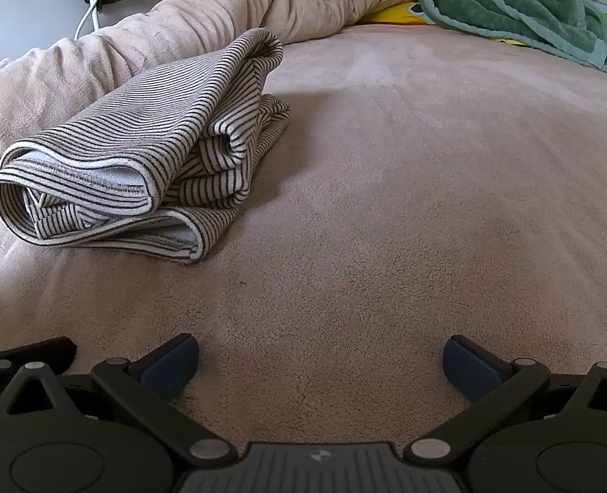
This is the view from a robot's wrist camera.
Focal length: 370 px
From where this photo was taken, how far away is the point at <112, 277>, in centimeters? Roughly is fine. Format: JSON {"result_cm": 18}
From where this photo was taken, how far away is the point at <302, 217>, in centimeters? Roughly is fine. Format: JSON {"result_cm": 20}
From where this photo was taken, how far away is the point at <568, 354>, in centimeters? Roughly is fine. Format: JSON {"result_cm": 12}
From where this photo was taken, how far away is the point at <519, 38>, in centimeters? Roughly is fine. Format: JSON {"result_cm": 62}
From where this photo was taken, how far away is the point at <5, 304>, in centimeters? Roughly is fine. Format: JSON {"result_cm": 17}
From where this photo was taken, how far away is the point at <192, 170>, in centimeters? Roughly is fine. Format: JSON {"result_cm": 19}
